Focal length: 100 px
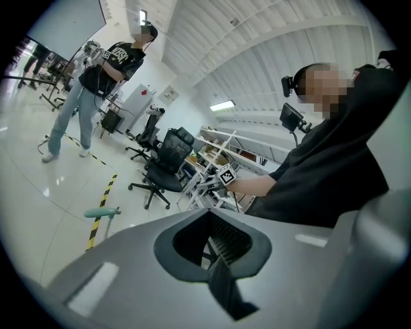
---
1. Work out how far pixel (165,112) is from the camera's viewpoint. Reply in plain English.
About 3.02 m from the camera.
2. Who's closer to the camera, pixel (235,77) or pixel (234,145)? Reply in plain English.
I'd say pixel (235,77).
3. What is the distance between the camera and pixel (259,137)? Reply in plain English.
Roughly 2.75 m.
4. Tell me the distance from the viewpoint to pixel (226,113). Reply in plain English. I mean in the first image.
It's about 3.55 m away.
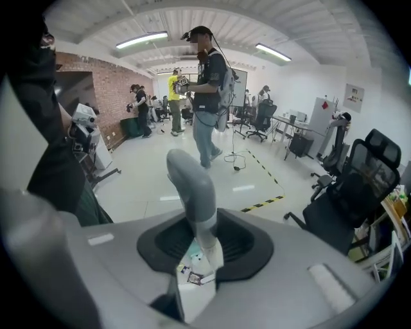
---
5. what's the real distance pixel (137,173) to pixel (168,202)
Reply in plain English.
0.88 m
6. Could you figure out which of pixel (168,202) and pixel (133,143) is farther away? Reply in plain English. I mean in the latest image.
Pixel (133,143) is the more distant one.
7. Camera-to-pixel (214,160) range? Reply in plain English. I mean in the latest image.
About 1.75 m.
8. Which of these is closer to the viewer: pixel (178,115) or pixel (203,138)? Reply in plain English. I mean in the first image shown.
It's pixel (178,115).
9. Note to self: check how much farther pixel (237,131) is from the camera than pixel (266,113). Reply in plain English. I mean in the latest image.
About 0.79 m further away.
